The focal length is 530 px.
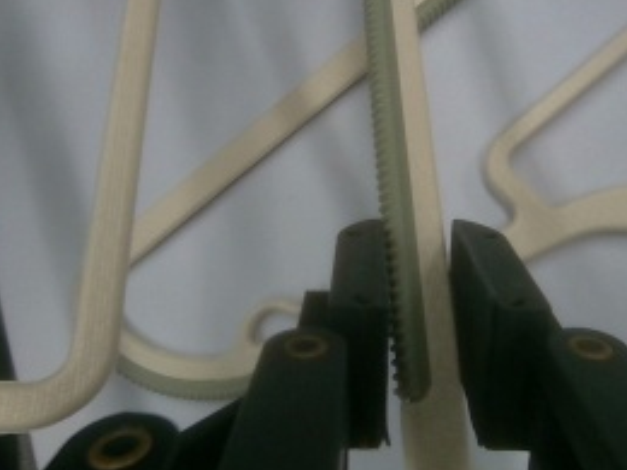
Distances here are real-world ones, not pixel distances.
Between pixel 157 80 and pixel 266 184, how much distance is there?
0.201 ft

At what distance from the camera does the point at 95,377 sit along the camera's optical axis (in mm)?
136

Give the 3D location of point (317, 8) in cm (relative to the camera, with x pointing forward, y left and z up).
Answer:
(17.9, -0.2, 7.8)

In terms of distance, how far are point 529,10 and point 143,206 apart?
0.142 m

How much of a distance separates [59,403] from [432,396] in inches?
3.69

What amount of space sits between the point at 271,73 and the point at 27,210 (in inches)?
4.14

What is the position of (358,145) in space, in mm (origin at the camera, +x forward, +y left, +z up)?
(164, -14, 28)

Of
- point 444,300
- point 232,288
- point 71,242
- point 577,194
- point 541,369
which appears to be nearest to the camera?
point 541,369

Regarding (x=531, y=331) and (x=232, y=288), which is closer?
(x=531, y=331)

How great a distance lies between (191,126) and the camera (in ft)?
0.613

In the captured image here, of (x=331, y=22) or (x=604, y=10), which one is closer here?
(x=604, y=10)

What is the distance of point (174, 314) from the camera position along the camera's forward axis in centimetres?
17.6

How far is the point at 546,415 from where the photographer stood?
0.068 m

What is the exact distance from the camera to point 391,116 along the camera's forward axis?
136 mm

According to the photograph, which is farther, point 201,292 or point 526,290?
point 201,292

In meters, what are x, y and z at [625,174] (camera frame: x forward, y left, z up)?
(0.136, -0.086, 0.017)

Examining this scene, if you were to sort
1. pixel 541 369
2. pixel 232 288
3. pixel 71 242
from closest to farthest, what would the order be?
1. pixel 541 369
2. pixel 232 288
3. pixel 71 242

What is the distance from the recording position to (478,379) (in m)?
0.078

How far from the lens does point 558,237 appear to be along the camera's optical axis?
0.137 m

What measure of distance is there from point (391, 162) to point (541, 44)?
0.065 m

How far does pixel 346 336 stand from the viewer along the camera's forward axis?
76 mm

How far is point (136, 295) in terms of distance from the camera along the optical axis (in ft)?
0.596

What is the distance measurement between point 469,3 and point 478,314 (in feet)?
0.393
